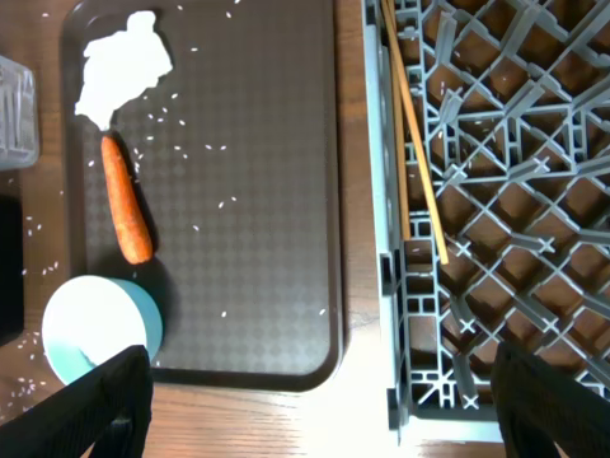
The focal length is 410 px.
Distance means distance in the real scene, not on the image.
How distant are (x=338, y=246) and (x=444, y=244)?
0.316 feet

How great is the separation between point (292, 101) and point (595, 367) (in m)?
0.35

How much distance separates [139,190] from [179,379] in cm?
20.3

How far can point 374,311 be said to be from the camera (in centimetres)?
38.3

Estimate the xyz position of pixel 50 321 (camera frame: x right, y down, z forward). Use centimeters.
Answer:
(-25.3, 9.2, 42.1)

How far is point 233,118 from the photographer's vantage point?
41.4cm

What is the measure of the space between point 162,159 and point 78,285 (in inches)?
5.88

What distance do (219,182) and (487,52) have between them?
27.5 centimetres

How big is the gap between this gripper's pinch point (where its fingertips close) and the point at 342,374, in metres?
0.32

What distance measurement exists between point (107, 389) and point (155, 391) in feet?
1.34

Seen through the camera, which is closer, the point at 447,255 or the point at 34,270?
the point at 447,255

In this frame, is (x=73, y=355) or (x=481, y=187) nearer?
(x=481, y=187)

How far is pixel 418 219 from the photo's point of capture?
354 millimetres

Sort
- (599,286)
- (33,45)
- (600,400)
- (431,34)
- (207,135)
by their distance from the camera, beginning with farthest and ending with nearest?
(33,45), (207,135), (431,34), (599,286), (600,400)

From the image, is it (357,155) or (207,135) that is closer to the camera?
(357,155)

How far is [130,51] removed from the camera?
1.430ft

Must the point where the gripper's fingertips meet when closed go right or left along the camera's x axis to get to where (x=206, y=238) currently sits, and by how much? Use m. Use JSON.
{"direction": "left", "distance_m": 0.104}

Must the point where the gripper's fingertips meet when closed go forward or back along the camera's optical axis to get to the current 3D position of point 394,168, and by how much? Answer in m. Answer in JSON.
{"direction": "forward", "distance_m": 0.235}

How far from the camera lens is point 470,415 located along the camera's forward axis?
34.6cm

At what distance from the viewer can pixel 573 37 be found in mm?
320

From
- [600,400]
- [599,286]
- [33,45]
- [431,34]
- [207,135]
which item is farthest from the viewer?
[33,45]

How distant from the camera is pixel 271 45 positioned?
40.1 centimetres

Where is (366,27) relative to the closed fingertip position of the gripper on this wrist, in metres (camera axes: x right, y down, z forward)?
(0.039, -0.174, 0.187)

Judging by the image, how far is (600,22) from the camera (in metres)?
0.30

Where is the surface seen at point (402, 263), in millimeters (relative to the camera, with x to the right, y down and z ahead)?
(85, 30, 355)

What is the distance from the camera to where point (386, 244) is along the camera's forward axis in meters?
0.28

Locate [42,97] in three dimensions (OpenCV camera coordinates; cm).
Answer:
(-29.5, -14.9, 47.5)
